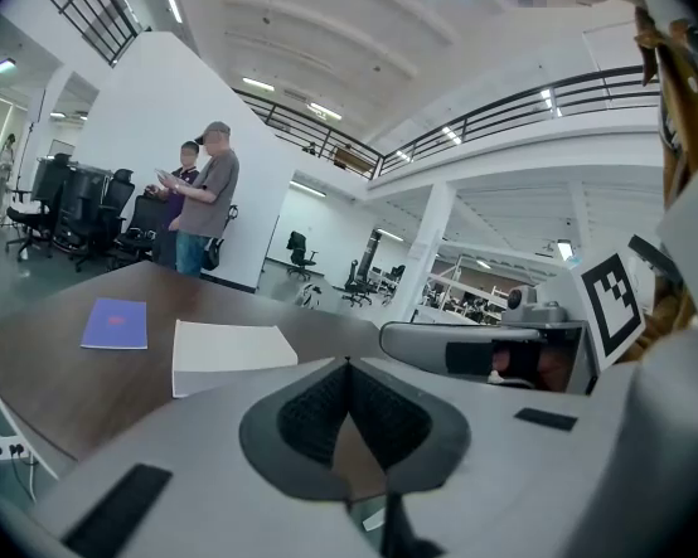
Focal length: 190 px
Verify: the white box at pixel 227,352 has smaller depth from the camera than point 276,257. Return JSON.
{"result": true}
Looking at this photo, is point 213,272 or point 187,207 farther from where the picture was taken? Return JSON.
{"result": "point 213,272"}
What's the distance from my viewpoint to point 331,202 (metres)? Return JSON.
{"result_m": 5.36}
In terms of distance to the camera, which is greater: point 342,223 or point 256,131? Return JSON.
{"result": "point 342,223"}
